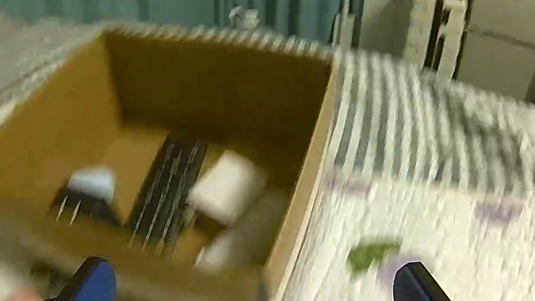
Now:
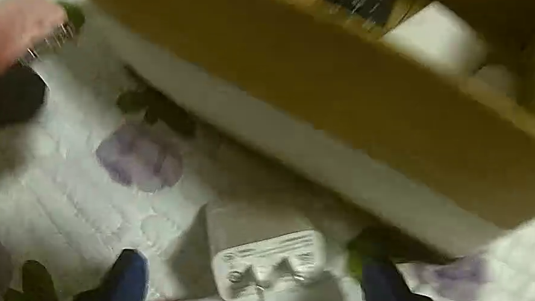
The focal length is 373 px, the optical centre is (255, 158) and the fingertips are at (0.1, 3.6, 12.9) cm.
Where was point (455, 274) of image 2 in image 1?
out of view
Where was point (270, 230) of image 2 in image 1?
out of view
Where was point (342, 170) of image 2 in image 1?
[162, 297]
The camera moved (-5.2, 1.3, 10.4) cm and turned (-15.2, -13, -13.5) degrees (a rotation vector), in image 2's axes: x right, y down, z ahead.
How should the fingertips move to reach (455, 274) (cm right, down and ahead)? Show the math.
Same point in image 1: out of view, so can't triangulate
Depth ≈ 14.4 cm
Right of the camera ≈ 8.9 cm
Down from the camera ≈ 5.2 cm
From the fingertips = (right, down, depth) - fingertips = (8.9, 5.2, 14.4) - (0.1, 3.6, 12.9) = (8.8, 1.6, 1.5) cm
Between the fingers? no
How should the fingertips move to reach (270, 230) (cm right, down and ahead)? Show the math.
Same point in image 1: out of view, so can't triangulate
Depth ≈ 12.8 cm
Right of the camera = (x - centre x) · depth / focal length = (270 - 255) · 12.8 / 373 = 0.5 cm
Down from the camera = (y - centre y) · depth / focal length = (230 - 158) · 12.8 / 373 = 2.5 cm
From the fingertips = (right, down, depth) - fingertips = (0.5, 2.5, 12.8) - (0.1, 3.6, 12.9) = (0.4, -1.1, -0.1) cm
Between the fingers? maybe
